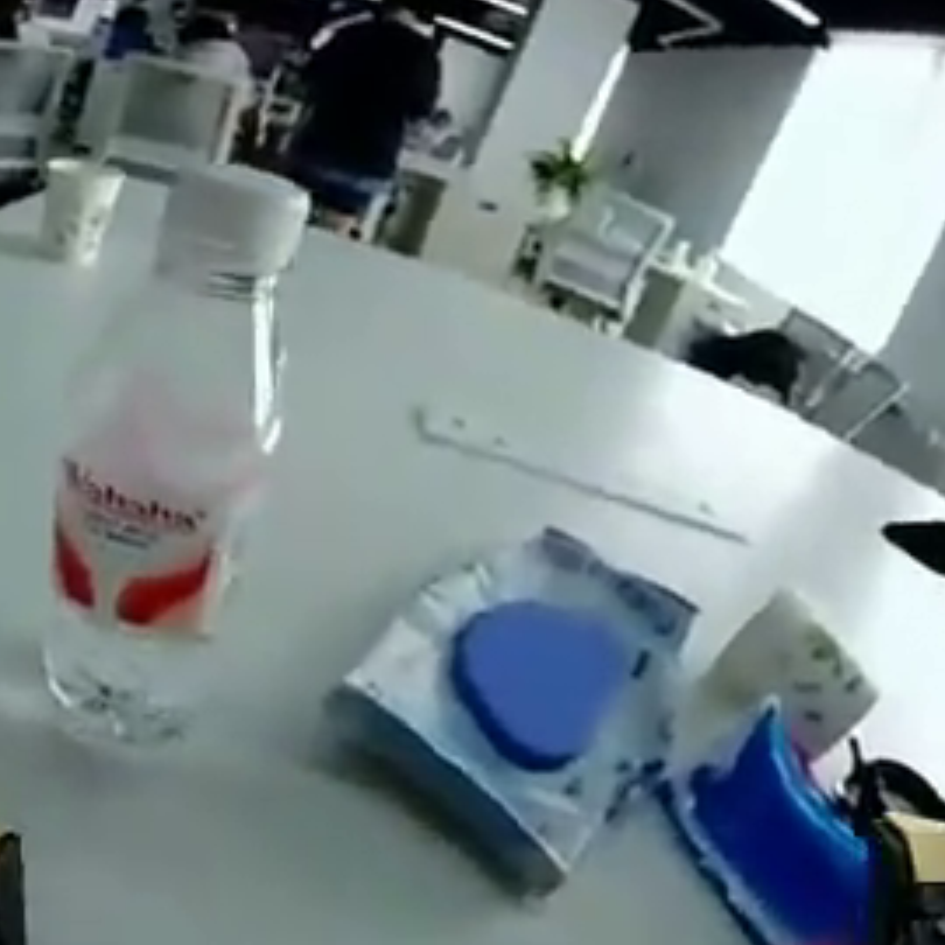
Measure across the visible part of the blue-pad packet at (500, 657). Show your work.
True size ≈ 13.0 cm
Endpoints: (421, 588), (643, 781)
Size in the image = √((643 − 421)² + (781 − 588)²) = 294 px
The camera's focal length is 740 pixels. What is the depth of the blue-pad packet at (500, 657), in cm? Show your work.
Depth = focal length × true size ÷ size in the image = 740 × 13.0 ÷ 294 = 32.7 cm
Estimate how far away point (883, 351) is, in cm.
285.2
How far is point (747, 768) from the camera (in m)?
0.289
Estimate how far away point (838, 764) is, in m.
0.362
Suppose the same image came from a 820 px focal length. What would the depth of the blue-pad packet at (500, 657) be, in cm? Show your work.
Depth = focal length × true size ÷ size in the image = 820 × 13.0 ÷ 294 = 36.3 cm
